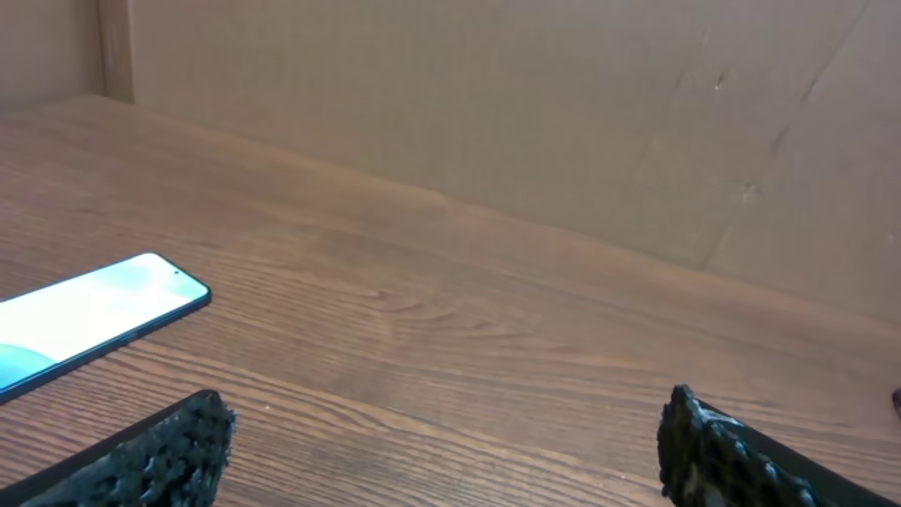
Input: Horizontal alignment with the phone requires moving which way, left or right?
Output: Left.
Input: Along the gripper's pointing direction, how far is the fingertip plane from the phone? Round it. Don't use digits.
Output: Seven inches.
